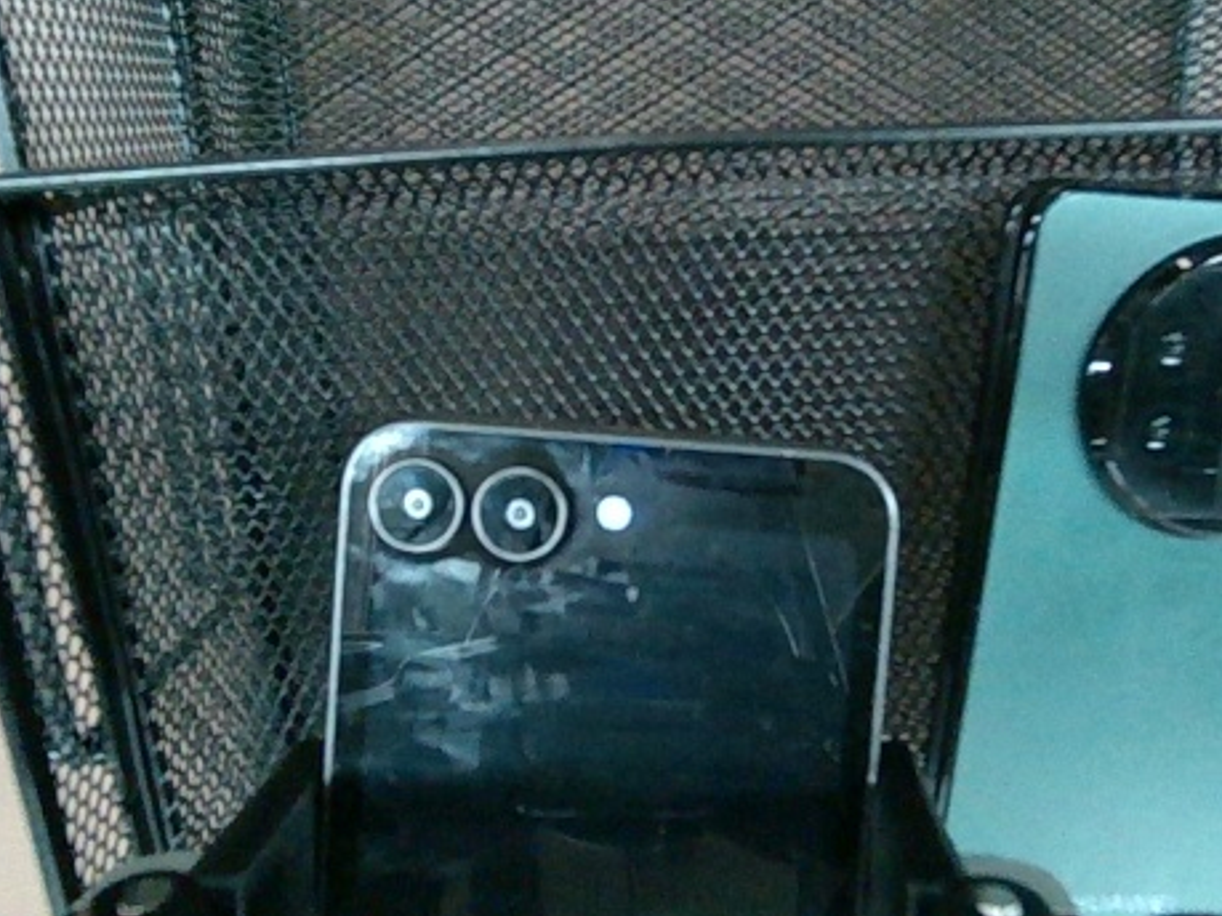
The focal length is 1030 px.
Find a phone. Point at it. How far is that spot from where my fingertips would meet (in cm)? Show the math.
Where the fingertips would meet: at (609, 781), depth ≈ 16.4 cm
Phone: at (608, 683), depth ≈ 13.4 cm
Ahead = object depth − fingertip depth = 13.4 − 16.4 = -3.0 cm
Right of the fingertips ≈ 0.2 cm
Down from the fingertips ≈ -2.4 cm
Straight-line distance = √(ahead² + right² + down²) = √((-3.0)² + 0.2² + (-2.4)²) = 3.8 cm
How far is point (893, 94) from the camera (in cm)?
27.3
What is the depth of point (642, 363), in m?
0.285
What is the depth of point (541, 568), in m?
0.133
